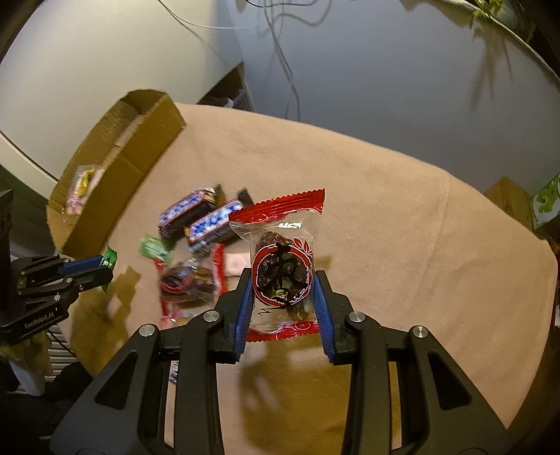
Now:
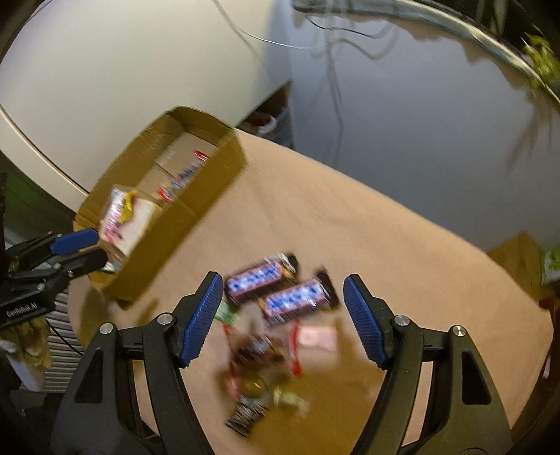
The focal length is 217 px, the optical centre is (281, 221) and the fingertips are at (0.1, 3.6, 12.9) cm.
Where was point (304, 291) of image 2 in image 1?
[224, 212]
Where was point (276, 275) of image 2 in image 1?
[197, 200]
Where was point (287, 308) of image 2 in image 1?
[208, 230]
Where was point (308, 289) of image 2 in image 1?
[228, 210]
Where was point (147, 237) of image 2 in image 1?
[95, 193]
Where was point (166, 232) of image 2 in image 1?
[113, 190]
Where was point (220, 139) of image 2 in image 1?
[156, 102]
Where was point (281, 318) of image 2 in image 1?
[203, 241]
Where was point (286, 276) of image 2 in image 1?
[206, 200]
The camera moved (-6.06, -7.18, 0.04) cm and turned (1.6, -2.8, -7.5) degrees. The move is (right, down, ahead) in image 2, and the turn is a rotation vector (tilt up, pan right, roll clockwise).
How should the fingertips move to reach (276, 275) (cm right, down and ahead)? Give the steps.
In image 1: (197, 200)
Lens distortion: small
Corrected for the turn = (197, 200) rotated by (-1.6, 2.8, 7.5) degrees = (212, 197)
Parallax in y = 197 - 275 = -78 px
Pixels from centre = 197 - 221 = -24 px
Depth = (focal length * move down - pixels from centre * move ahead) / parallax = (217 * (-7.18) - (-24) * 0.04) / (-78) = (-1558.06 - (-0.96)) / (-78) = -1557.1 / (-78) = 20.0 cm
Right of the camera: about -0.4 cm
Down from the camera: about 5.2 cm
From the fingertips = (right, down, depth) - fingertips = (-0.4, 5.2, 20.0) - (0.1, 3.6, 12.9) = (-0.5, 1.6, 7.1) cm
Would closing now pinch that exact spot? no
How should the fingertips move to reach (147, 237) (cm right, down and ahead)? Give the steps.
In image 1: (95, 193)
Lens distortion: too large to triangulate
Depth by eye: about 19.0 cm
Right of the camera: about -13.6 cm
Down from the camera: about 1.7 cm
From the fingertips = (right, down, depth) - fingertips = (-13.6, 1.7, 19.0) - (0.1, 3.6, 12.9) = (-13.7, -1.9, 6.1) cm
Would closing now pinch that exact spot? no
